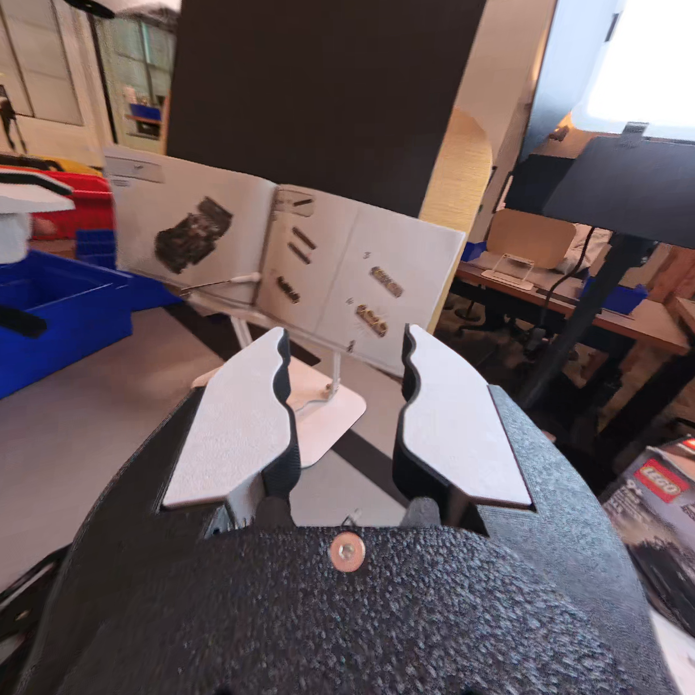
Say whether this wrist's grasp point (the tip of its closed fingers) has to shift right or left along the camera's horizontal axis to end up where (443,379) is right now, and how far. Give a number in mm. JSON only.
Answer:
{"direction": "right", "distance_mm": 31}

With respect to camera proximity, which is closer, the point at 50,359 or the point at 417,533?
the point at 417,533

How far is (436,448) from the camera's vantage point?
0.235 feet

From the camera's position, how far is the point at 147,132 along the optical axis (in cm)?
297.5

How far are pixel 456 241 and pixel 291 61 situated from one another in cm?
22.3

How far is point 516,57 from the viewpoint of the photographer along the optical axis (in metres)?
3.26

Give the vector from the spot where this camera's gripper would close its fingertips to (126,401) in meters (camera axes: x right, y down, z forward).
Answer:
(-0.289, 0.079, 0.237)

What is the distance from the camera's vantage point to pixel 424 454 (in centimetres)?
7.1

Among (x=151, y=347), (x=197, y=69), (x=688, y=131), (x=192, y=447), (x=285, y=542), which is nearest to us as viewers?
(x=285, y=542)

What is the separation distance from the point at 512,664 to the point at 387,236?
10.27 inches

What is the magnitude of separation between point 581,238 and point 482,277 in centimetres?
71.9

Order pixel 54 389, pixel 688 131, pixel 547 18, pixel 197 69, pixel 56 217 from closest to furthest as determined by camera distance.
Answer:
pixel 688 131 → pixel 197 69 → pixel 54 389 → pixel 56 217 → pixel 547 18

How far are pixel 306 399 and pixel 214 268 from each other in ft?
0.72

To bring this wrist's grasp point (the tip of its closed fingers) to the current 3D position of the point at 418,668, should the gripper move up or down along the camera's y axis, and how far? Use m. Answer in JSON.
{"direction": "down", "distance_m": 0.050}

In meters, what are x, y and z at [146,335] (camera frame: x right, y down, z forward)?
(-0.350, -0.020, 0.507)

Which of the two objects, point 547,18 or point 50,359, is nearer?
point 50,359

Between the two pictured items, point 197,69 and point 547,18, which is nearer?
point 197,69

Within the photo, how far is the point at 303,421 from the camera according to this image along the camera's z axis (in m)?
0.40

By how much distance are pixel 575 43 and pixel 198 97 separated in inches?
12.78

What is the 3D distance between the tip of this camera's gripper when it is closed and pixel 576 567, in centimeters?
11.2

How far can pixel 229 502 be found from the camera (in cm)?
6.1

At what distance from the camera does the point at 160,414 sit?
14.75 inches

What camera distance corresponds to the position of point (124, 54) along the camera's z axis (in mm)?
4737

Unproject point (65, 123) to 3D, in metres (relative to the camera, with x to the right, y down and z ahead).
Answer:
(-4.592, -3.643, 4.745)

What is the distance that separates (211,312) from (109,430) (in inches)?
12.65

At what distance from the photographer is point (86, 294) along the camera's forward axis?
396 mm

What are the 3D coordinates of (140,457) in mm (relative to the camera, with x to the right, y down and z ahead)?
(-50, 26, 70)
